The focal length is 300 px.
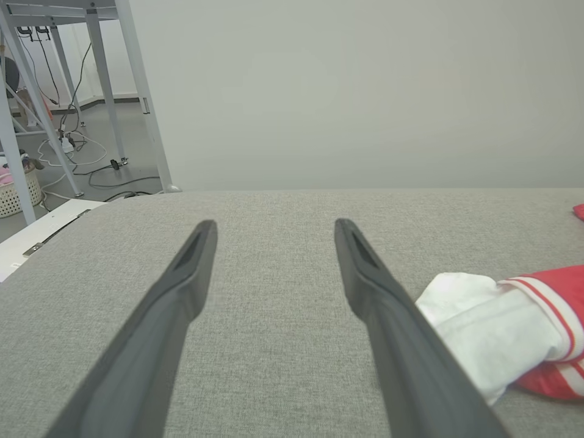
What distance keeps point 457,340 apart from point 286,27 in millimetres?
527

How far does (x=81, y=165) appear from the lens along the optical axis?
147.9 cm

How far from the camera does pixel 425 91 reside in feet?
1.831

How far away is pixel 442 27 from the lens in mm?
499

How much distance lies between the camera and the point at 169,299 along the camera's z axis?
69 millimetres

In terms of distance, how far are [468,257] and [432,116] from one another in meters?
0.381

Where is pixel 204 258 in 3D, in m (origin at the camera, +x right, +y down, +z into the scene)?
(-0.025, 0.011, 0.083)

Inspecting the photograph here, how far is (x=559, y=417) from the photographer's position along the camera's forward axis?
0.185m

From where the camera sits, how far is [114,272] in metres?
0.289

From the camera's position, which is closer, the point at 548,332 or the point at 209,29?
the point at 548,332

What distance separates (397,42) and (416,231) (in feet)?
1.208

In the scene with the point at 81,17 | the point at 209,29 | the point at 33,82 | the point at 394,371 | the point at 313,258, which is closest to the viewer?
the point at 394,371

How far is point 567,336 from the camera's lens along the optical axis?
0.591 ft

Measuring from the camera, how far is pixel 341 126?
23.74 inches

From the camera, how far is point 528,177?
0.644 m

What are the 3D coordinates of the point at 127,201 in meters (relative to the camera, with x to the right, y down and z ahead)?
(-0.262, -0.029, 0.447)

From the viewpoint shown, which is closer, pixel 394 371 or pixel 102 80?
pixel 394 371

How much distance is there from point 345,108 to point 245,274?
429mm

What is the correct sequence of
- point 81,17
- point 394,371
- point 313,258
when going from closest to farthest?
point 394,371 < point 313,258 < point 81,17

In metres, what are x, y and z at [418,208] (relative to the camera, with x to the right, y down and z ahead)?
(0.155, -0.013, 0.380)

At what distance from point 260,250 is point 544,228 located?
0.309m

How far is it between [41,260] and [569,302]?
19.20 inches

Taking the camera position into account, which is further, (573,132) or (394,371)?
(573,132)
